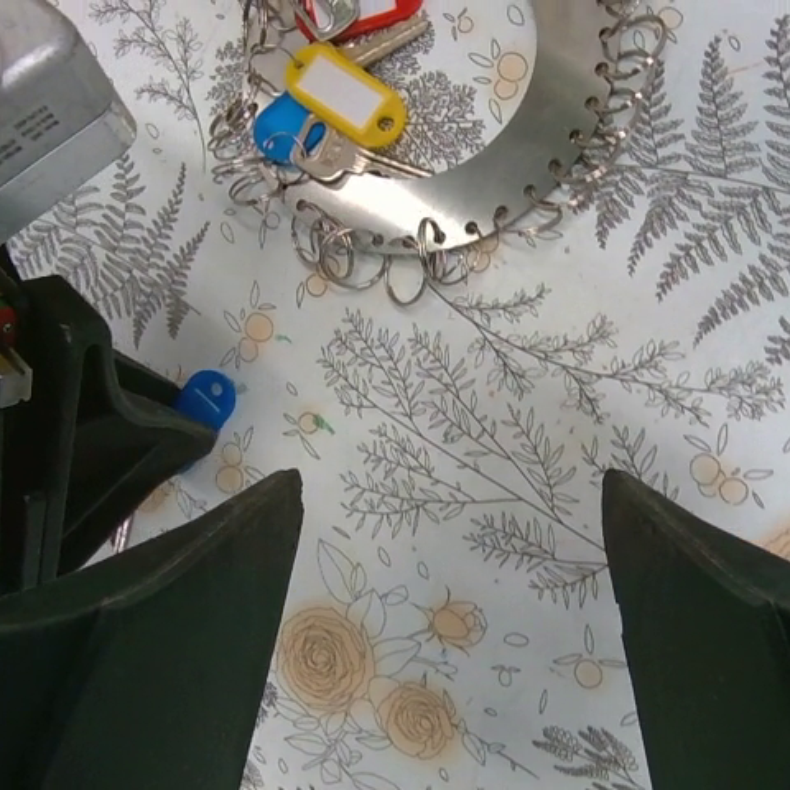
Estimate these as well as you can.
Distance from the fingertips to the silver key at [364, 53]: 17.2cm.
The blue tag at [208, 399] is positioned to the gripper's left.
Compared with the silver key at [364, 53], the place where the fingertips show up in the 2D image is lower.
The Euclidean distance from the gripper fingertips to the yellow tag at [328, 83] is 16.1cm.
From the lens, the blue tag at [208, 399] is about 25.1cm away.
